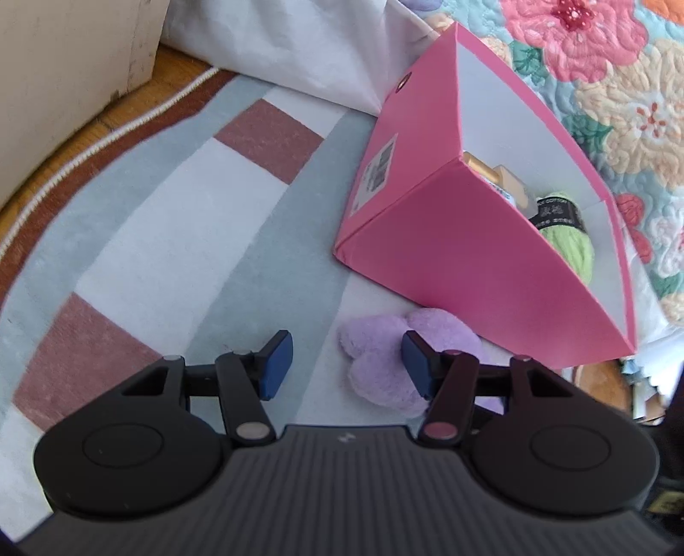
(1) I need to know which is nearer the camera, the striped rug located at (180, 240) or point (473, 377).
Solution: Point (473, 377).
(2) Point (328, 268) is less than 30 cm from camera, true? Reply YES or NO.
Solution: YES.
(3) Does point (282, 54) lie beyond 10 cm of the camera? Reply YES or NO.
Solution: YES.
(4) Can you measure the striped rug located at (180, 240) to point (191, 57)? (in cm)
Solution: Approx. 18.9 cm.
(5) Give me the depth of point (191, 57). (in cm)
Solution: Approx. 21.8 cm.
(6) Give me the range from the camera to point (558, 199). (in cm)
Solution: Approx. 29.5 cm.
